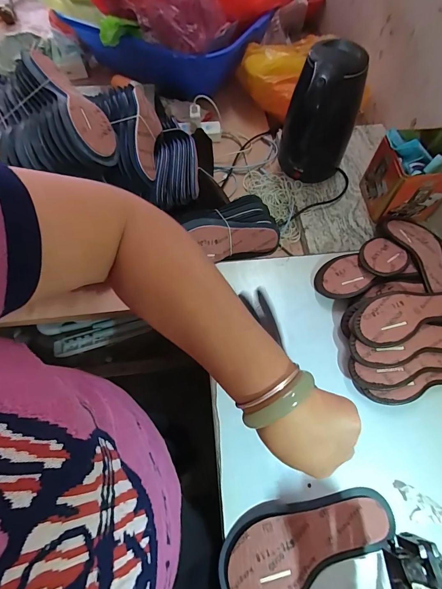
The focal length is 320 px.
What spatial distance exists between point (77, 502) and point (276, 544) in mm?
381

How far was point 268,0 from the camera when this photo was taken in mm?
917

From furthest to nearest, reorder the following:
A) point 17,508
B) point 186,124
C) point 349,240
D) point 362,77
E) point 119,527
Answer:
point 186,124
point 349,240
point 362,77
point 119,527
point 17,508

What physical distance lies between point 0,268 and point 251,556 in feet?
1.59

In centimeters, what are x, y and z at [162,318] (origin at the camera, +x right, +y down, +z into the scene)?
(-5.1, 2.1, 27.9)

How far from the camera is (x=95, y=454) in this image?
8.14 inches

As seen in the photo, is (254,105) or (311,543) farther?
(254,105)

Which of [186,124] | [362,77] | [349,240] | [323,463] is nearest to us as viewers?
[323,463]

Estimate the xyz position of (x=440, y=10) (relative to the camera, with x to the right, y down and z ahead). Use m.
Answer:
(0.461, -0.596, 0.674)

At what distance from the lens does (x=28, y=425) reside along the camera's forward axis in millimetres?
164

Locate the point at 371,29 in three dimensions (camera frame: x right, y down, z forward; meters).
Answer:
(0.436, -0.770, 0.935)

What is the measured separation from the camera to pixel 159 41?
850 millimetres

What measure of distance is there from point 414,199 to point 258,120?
1.772 ft

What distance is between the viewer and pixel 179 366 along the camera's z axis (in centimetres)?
122.5

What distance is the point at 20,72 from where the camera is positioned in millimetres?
560

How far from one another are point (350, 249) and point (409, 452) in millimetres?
405

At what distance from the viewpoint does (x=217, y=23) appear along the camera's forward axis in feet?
2.71

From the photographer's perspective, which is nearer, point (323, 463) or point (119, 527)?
point (119, 527)

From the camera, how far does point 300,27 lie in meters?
1.22

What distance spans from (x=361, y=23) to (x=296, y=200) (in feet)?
2.25

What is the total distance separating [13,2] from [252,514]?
6.408 feet

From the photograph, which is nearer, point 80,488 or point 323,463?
point 80,488

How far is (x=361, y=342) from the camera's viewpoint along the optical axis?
0.55 m
